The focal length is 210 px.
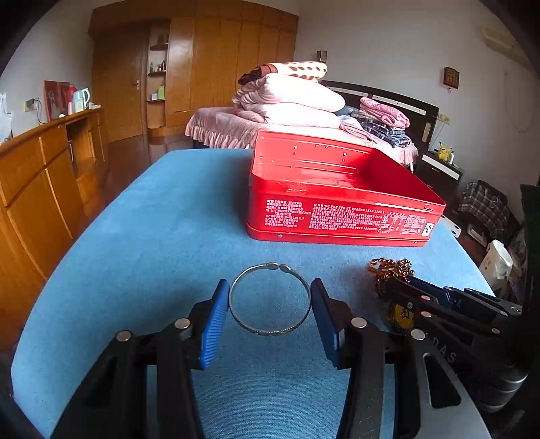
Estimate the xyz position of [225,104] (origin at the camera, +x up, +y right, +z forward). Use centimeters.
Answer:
(208.9, -73.7, 295.3)

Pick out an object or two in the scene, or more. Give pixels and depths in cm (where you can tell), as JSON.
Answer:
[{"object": "silver bangle", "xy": [270, 299]}, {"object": "wooden wardrobe", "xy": [216, 57], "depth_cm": 234.4}]

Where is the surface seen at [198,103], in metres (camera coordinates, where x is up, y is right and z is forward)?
(2.006, -1.136, 2.692)

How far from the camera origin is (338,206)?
0.19 meters

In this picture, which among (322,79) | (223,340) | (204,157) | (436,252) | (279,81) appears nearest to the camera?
(223,340)

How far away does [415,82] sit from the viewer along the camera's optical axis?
5.030 feet

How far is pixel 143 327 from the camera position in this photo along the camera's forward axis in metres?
0.12

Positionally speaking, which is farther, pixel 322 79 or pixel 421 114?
pixel 322 79

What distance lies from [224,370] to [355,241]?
181mm

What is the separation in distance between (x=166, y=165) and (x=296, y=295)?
0.34 metres

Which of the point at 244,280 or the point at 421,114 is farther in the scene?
the point at 421,114

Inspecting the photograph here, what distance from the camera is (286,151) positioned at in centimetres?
37.1

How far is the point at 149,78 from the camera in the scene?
2177 millimetres

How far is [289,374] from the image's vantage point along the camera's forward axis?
10.9 cm

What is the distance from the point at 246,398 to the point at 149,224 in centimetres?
20.6

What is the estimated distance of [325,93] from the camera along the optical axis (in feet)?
3.64

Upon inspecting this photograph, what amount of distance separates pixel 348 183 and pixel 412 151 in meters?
2.03

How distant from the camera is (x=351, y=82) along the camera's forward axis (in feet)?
7.43
